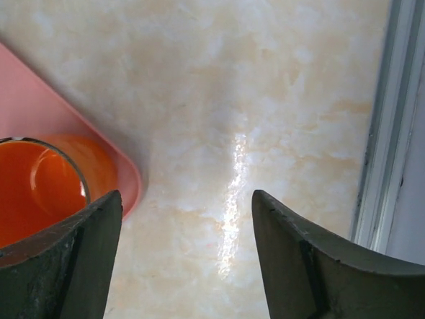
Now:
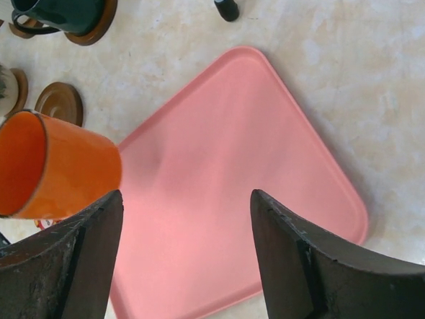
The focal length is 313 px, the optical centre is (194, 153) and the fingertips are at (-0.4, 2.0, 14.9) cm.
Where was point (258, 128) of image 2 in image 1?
[16, 116]
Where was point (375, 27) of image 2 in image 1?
out of view
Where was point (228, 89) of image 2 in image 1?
out of view
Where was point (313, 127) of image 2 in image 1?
[69, 103]
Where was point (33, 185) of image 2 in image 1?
out of view
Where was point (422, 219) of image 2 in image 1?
[179, 157]
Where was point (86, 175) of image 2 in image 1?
out of view
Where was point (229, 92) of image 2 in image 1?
out of view
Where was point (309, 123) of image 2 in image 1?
[64, 100]
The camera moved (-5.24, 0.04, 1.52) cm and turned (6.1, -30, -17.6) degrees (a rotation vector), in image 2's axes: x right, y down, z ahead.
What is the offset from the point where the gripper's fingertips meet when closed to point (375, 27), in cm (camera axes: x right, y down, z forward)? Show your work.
Match in image 1: out of view, so can't triangulate
Estimated depth ≈ 26.1 cm
Right of the camera ≈ 15.3 cm
Down from the camera ≈ -10.6 cm
From the fingertips = (right, down, depth) − fingertips = (15.3, -10.6, 26.1) − (-0.4, 2.0, 14.9) = (15.7, -12.6, 11.2) cm
Would the fingertips close on that exact spot? no
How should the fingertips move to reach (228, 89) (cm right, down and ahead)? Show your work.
Match in image 1: out of view, so can't triangulate
Estimated depth ≈ 32.9 cm
Right of the camera = (x − centre x) × depth ÷ focal length = (228 − 194) × 32.9 ÷ 313 = 3.6 cm
Down from the camera = (y − centre y) × depth ÷ focal length = (89 − 153) × 32.9 ÷ 313 = -6.7 cm
From the fingertips = (right, down, depth) − fingertips = (3.6, -6.7, 32.9) − (-0.4, 2.0, 14.9) = (4.0, -8.7, 18.0) cm
Would the fingertips close on that exact spot? no
